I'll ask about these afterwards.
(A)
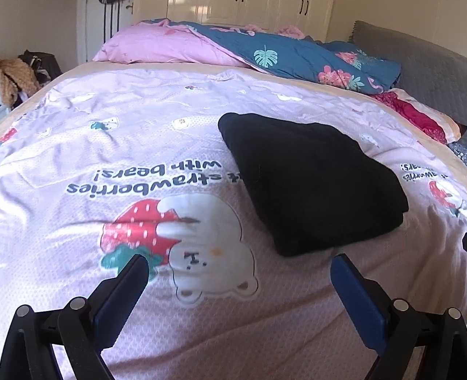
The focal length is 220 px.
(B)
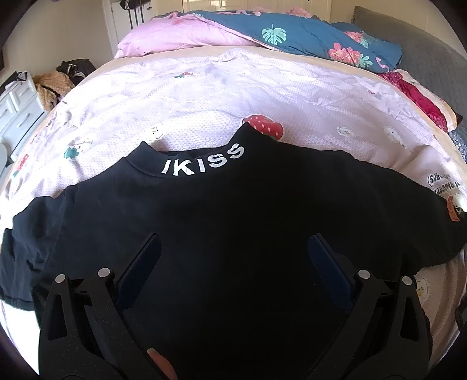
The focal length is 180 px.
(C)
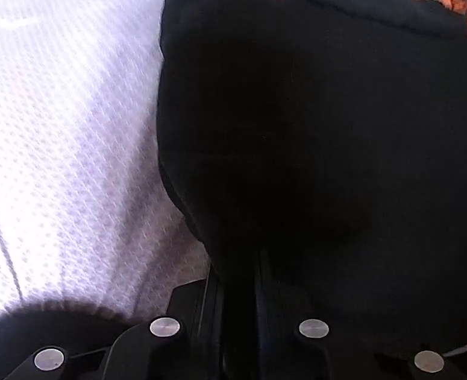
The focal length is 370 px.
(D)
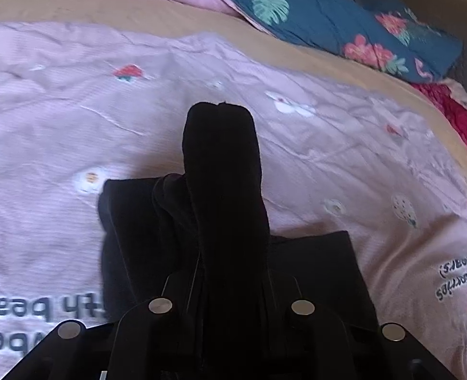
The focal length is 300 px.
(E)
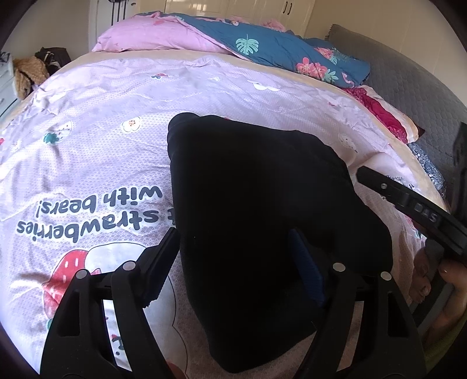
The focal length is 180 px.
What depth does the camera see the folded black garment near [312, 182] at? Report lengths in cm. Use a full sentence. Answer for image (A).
The distance between the lens and the folded black garment near [312, 182] is 23.0 cm.
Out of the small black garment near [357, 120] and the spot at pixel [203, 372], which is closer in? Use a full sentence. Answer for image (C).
Of the small black garment near [357, 120] and the spot at pixel [203, 372], the camera is closer to the spot at pixel [203, 372].
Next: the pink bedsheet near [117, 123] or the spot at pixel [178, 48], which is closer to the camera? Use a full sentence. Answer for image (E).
Between the pink bedsheet near [117, 123] and the spot at pixel [178, 48], the lens is nearest to the pink bedsheet near [117, 123].
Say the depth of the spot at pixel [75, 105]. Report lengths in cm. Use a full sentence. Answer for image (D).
The estimated depth of the spot at pixel [75, 105] from the camera is 34.6 cm.
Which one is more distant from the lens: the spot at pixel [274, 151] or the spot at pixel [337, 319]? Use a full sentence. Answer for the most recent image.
Comparing the spot at pixel [274, 151] with the spot at pixel [337, 319], the object at greater depth is the spot at pixel [274, 151].
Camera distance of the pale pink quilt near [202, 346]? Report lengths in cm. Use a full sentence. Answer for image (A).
The z-distance from the camera to the pale pink quilt near [202, 346] is 13.3 cm.
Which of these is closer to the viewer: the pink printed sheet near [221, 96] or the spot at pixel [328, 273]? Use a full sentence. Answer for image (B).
Between the pink printed sheet near [221, 96] and the spot at pixel [328, 273], the lens is nearest to the spot at pixel [328, 273].
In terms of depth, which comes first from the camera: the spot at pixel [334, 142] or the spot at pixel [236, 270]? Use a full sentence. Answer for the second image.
Of the spot at pixel [236, 270] and the spot at pixel [334, 142], the one nearer the lens is the spot at pixel [236, 270].
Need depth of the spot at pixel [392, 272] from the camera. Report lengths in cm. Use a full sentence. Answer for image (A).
In camera coordinates, the spot at pixel [392, 272] has a depth of 19.0 cm.
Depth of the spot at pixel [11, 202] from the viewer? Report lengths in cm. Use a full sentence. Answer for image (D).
The distance from the camera to the spot at pixel [11, 202] comes out to 23.8 cm.
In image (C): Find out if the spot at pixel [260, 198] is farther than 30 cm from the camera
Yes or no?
No.
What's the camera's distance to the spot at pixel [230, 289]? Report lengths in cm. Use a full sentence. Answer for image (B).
In camera coordinates, the spot at pixel [230, 289] has a depth of 11.6 cm.
